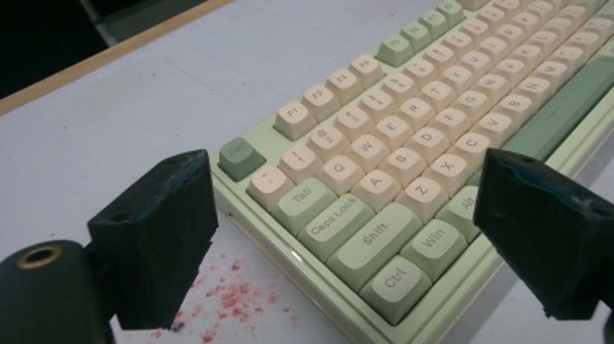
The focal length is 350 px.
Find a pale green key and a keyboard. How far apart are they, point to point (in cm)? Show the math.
Pale green key: at (374, 244), depth ≈ 14.1 cm
Keyboard: at (515, 75), depth ≈ 19.6 cm
Difference across the image ≈ 12.2 cm
Depth difference = 19.6 - 14.1 = 5.5 cm
Straight-line distance = √(difference across the image² + depth difference²) = √(12.2² + 5.5²) = 13.4 cm
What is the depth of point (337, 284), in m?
0.139
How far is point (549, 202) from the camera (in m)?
0.075
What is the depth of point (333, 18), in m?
0.348
